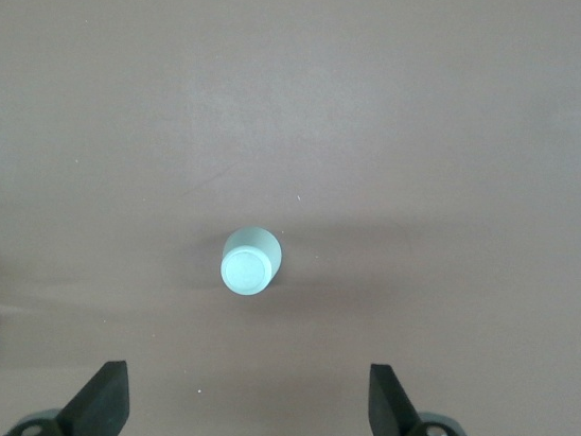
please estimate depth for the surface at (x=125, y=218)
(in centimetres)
52.4
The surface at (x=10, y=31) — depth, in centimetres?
49.4
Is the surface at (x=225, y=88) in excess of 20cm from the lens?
Yep.
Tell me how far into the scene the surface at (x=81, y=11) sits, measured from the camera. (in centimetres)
49.1
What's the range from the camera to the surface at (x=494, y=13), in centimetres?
49.4
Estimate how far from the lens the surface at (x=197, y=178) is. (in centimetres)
51.8
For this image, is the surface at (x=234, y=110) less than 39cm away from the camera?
Nope.
